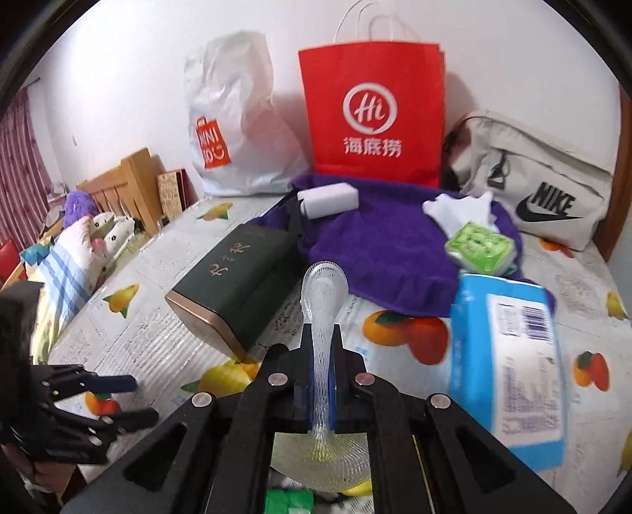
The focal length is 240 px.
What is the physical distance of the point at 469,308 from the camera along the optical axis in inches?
6.06

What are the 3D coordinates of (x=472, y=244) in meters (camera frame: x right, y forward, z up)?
(0.166, 0.230, 0.027)

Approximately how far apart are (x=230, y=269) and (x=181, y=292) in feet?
0.17

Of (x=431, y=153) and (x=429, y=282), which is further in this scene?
(x=431, y=153)

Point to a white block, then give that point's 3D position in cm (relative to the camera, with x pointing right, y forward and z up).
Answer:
(328, 202), at (1.0, 33.6, 9.4)

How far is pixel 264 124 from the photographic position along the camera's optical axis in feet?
1.17

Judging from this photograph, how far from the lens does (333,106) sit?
13.20 inches

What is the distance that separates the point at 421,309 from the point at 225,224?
1.106 feet

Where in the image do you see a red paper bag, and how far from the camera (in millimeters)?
(373, 115), 318 millimeters

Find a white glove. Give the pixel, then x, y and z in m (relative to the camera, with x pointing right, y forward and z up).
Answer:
(460, 210), at (0.182, 0.274, 0.077)

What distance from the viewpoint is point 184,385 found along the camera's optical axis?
0.607 ft

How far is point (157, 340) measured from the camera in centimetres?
22.4

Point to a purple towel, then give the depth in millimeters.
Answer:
[375,245], 298 millimeters

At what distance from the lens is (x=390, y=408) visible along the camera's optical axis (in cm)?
5.9

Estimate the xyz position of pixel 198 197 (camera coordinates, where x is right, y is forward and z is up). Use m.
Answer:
(-0.445, 0.775, 0.260)

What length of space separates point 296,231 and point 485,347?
0.837 feet

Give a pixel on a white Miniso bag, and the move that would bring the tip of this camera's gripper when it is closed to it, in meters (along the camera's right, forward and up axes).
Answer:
[237,131], offset (-0.138, 0.207, 0.263)

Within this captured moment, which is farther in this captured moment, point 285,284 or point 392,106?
point 392,106

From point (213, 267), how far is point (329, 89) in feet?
1.07

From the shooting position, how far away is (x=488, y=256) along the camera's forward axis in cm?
20.9

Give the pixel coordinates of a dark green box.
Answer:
[233, 285]

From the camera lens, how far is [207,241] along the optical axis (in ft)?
1.18
